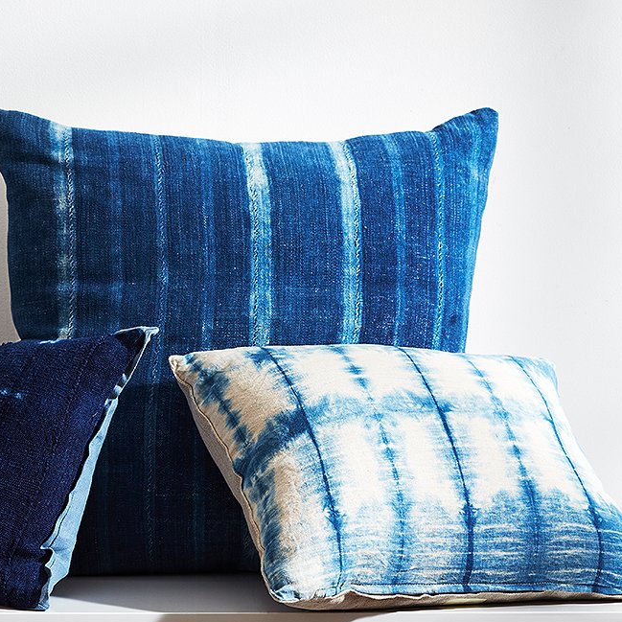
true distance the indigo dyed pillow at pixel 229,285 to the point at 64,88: 0.4 m.
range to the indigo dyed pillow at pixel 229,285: 1.7 m.
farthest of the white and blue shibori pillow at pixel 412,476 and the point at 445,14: The point at 445,14.
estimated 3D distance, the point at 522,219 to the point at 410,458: 0.6 m.
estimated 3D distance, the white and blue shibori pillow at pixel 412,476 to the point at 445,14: 0.7 m.
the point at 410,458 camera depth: 1.5 m.
